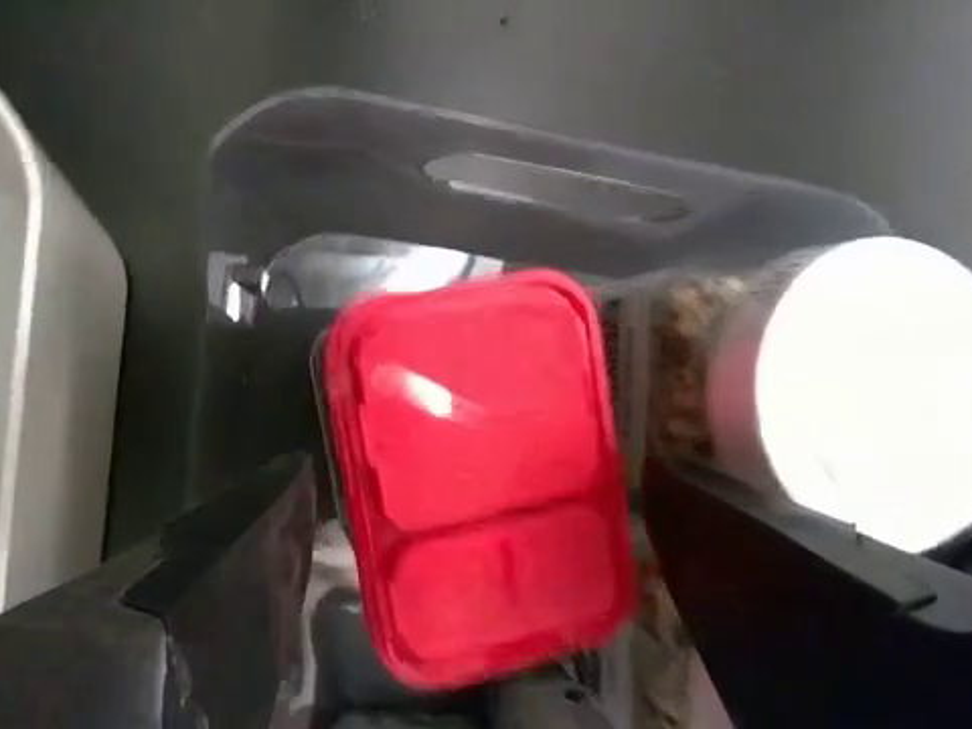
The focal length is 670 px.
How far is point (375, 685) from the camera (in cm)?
18.5
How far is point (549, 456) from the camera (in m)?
0.10
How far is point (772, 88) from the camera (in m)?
0.22
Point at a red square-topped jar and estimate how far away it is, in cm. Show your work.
Pixel: (476, 470)
Edge pixels: (446, 288), (516, 671)
Apparent size = sqrt((516 - 446)**2 + (671 - 288)**2) = 389 px
True size ~ 6.1 cm
Distance from the camera = focal length * true size / apparent size = 670 * 6.1 / 389 = 10.5 cm
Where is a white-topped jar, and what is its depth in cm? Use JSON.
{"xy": [875, 385], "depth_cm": 9.4}
